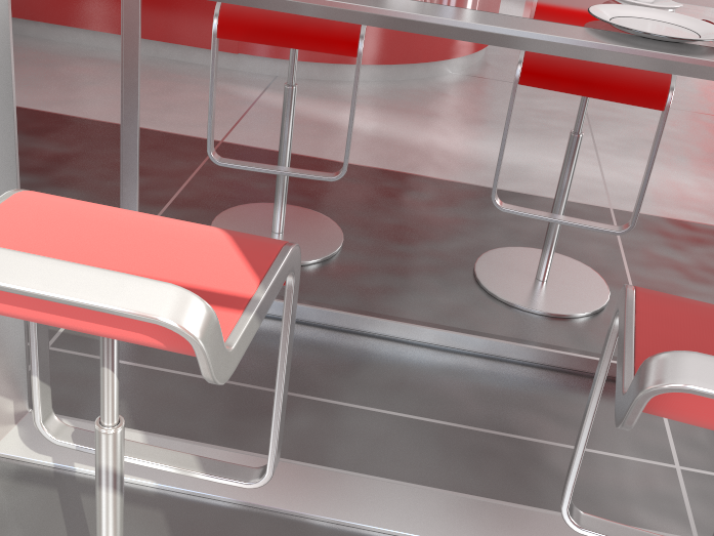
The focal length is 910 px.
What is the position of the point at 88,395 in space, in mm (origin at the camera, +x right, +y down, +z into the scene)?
(-601, 284, 2049)

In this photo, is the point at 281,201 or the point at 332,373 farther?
the point at 281,201

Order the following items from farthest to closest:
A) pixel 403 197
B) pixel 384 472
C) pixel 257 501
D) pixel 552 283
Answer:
pixel 403 197 → pixel 552 283 → pixel 384 472 → pixel 257 501

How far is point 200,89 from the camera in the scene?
4.01m

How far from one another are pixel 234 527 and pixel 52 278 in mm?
1030

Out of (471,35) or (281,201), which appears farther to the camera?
(281,201)

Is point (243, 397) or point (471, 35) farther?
point (243, 397)

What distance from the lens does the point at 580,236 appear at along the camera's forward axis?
3126 millimetres

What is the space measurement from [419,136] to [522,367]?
1.68 m

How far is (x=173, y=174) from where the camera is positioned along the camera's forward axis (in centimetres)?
316

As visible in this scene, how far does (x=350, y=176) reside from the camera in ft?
11.0

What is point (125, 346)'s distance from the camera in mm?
2229

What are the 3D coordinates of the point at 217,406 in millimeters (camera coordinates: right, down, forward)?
(-315, 312, 2068)

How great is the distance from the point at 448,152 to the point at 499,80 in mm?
1215

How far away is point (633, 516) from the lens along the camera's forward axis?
1914mm

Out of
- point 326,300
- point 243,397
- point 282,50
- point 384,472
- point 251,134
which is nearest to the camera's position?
point 384,472

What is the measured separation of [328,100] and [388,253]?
4.79 ft

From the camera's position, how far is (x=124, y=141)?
2258 mm

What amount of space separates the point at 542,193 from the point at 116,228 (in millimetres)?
2482

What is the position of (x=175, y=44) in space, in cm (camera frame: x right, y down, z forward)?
(-87, -107, 432)

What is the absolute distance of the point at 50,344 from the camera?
7.21 ft

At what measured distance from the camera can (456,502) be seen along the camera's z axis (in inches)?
71.7

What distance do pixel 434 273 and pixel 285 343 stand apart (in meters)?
1.50
